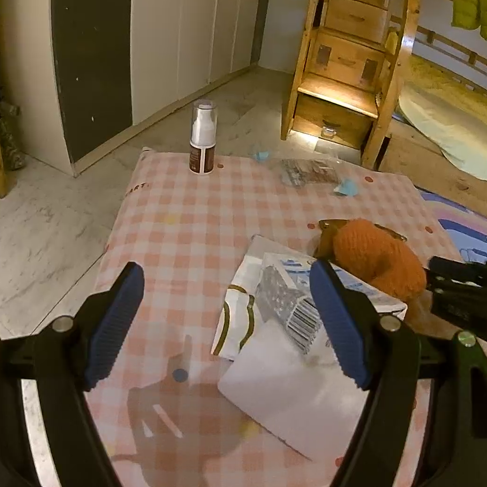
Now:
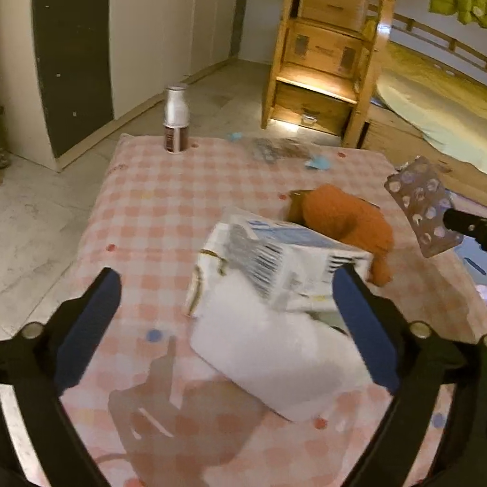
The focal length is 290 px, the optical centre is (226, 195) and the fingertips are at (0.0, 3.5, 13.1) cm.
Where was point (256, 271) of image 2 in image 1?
[294, 325]
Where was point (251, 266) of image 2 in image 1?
[288, 319]
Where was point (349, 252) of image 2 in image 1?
[388, 305]
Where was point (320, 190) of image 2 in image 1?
[352, 225]
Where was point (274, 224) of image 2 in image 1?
[307, 263]
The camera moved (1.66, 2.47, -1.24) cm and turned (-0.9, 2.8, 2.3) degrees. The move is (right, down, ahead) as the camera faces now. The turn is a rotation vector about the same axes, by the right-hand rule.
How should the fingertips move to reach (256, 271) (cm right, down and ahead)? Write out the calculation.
In image 1: (294, 325)
Lens distortion: too large to triangulate
Depth by eye ≈ 16.5 cm
Right of the camera = (x - centre x) × depth / focal length = (256 - 226) × 16.5 / 290 = 1.7 cm
Down from the camera = (y - centre y) × depth / focal length = (271 - 195) × 16.5 / 290 = 4.3 cm
Offset = (right, down, depth) - fingertips = (1.7, 4.3, 16.5) - (0.0, 3.5, 13.1) = (1.7, 0.8, 3.4) cm
Between the fingers? no
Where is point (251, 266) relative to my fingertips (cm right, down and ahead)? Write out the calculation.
In image 1: (288, 319)
Lens distortion: too large to triangulate
Depth by eye ≈ 16.9 cm
Right of the camera ≈ 1.5 cm
Down from the camera ≈ 4.3 cm
Offset = (right, down, depth) - fingertips = (1.5, 4.3, 16.9) - (0.0, 3.5, 13.1) = (1.5, 0.8, 3.8) cm
Between the fingers? no
